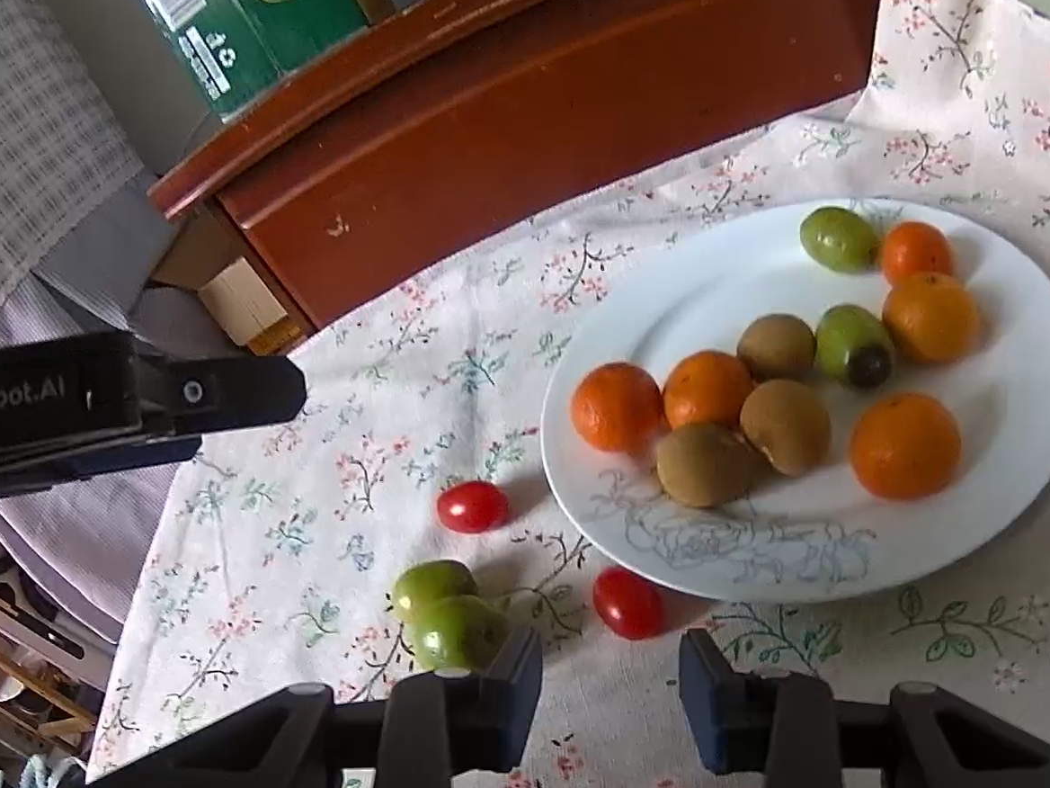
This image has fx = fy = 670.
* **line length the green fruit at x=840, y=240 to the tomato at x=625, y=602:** 17.0 centimeters
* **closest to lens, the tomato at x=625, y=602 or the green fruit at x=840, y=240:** The tomato
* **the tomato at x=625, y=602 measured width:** 2.0 centimeters
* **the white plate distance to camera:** 19.0 centimeters
